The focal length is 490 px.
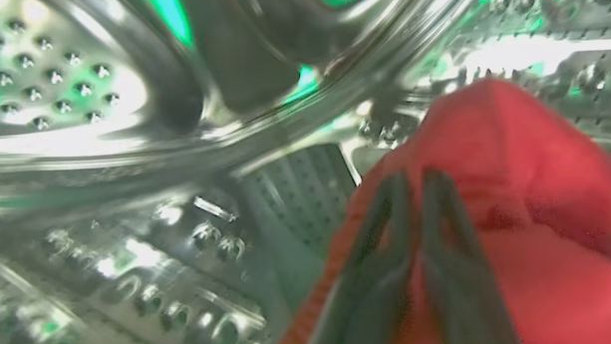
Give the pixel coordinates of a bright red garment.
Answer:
(550, 211)

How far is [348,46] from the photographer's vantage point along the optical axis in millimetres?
338

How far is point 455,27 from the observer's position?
320mm

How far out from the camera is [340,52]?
13.36 inches

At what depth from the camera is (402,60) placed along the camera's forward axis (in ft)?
1.091
